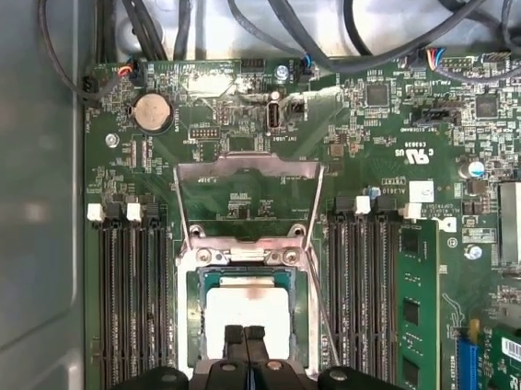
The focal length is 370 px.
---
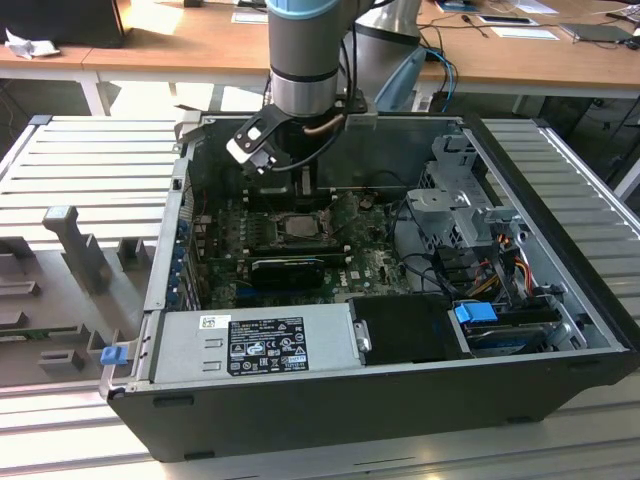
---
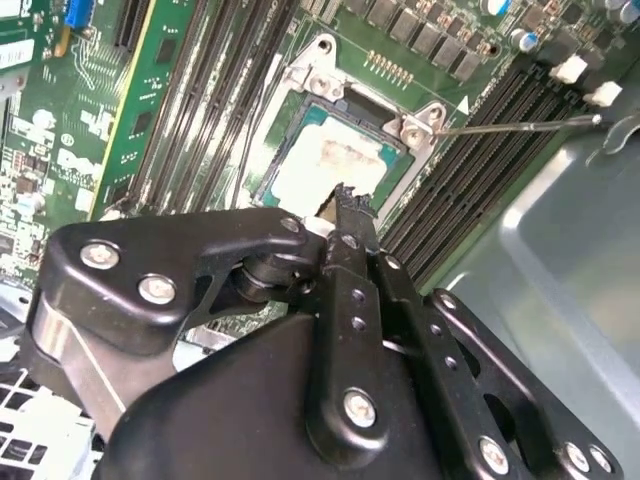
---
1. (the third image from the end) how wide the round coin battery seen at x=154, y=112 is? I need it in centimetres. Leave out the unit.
2.3
